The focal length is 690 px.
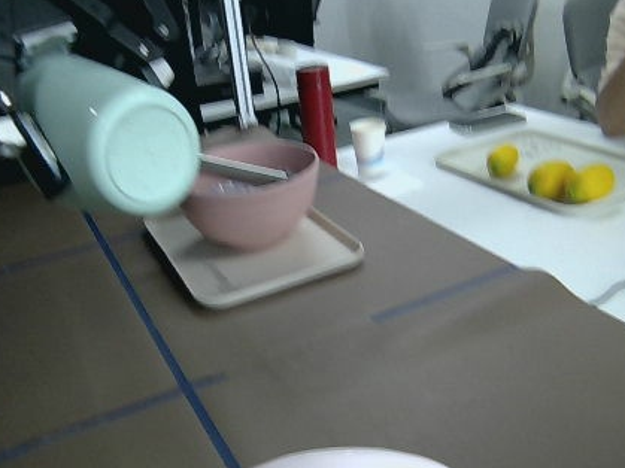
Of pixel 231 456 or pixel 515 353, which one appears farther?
pixel 515 353

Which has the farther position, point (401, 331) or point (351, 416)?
point (401, 331)

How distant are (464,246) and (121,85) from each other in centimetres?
60.7

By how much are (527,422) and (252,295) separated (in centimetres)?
34.5

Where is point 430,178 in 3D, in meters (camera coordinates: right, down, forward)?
(0.232, -0.110, 1.378)

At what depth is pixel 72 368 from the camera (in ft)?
2.282

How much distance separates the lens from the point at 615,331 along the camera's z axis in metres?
0.659

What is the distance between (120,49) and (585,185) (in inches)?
38.19

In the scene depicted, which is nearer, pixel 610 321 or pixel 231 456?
pixel 231 456

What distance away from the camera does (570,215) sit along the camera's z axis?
3.797 feet

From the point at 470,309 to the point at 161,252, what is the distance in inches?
16.96

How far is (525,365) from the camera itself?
624 millimetres

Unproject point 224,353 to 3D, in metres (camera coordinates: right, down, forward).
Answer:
(-0.089, 0.122, 0.691)

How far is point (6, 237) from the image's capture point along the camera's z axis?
41.07 inches

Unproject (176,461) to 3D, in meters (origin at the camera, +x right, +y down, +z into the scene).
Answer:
(-0.111, 0.187, 0.554)

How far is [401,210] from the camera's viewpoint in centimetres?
98.1

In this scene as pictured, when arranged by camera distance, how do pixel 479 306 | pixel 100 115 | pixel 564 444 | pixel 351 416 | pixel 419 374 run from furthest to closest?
pixel 479 306
pixel 419 374
pixel 351 416
pixel 564 444
pixel 100 115

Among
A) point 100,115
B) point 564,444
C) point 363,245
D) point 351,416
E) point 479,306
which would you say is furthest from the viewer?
point 363,245

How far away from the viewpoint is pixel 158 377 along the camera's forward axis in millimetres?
664

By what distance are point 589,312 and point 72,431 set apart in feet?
1.674

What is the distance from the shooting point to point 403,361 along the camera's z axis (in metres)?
0.650

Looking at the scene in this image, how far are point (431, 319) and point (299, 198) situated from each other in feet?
0.816

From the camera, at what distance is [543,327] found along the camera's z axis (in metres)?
0.679
